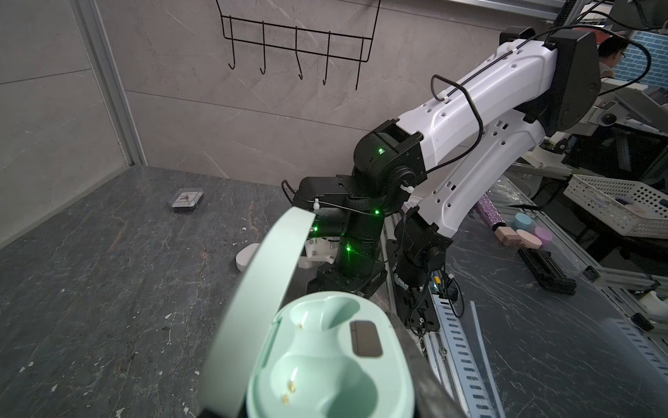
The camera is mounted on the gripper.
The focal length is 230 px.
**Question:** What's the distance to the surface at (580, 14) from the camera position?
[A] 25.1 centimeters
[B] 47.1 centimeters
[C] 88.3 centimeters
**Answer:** B

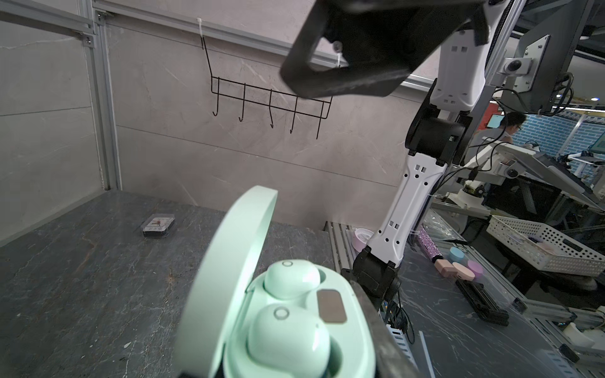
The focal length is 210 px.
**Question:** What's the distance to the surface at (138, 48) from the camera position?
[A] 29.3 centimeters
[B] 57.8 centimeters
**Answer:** B

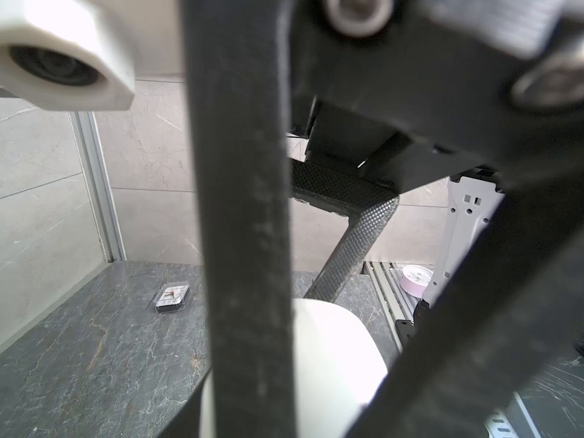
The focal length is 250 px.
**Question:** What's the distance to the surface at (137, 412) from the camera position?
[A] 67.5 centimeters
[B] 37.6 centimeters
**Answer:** B

